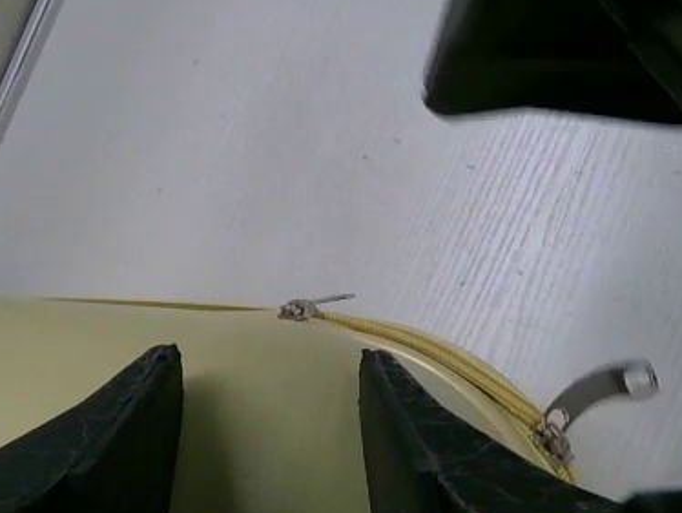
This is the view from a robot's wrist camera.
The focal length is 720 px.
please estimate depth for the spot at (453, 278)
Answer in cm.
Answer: Approximately 36.0 cm.
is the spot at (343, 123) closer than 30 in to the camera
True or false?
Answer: true
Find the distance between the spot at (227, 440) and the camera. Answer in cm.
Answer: It's 14.0 cm away.
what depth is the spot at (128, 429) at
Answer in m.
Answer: About 0.105 m from the camera.
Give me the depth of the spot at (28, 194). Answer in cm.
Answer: Somewhere near 50.1 cm.
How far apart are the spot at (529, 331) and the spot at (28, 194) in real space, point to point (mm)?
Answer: Estimated: 361 mm.
